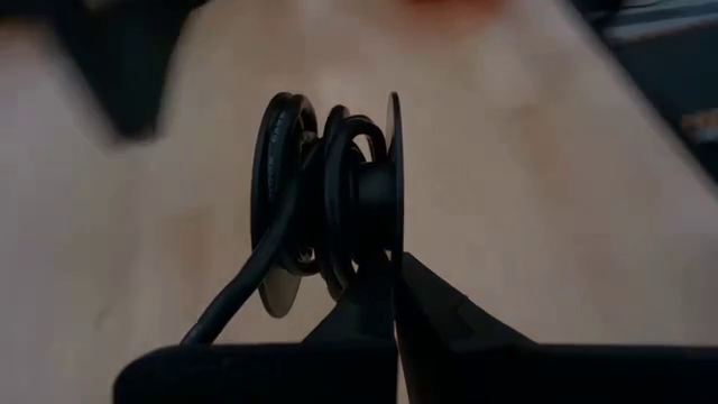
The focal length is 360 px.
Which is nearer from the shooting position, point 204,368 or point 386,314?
point 204,368

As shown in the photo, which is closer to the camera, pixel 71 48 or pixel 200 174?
pixel 71 48

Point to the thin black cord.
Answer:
[327,146]

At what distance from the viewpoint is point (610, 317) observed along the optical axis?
0.199 metres

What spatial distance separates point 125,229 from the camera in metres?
0.223

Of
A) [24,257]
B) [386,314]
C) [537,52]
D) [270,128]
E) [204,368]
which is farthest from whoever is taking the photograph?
[537,52]

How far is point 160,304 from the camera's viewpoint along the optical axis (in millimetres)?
201

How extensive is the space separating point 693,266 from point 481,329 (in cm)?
23.3

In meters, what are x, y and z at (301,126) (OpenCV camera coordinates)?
(-0.019, -0.025, 0.114)

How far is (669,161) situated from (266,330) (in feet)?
0.950

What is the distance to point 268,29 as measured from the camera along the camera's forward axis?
320 mm

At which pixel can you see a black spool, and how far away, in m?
(336, 202), 0.103 m

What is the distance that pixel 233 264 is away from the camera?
0.212m

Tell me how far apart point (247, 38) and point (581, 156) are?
0.930 feet

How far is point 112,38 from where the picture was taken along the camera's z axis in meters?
0.125

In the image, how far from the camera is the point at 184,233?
0.222 metres

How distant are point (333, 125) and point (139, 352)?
164mm

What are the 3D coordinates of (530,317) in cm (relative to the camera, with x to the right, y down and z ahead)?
(9.3, 6.1, 19.8)

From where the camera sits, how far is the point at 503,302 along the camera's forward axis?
0.202 meters
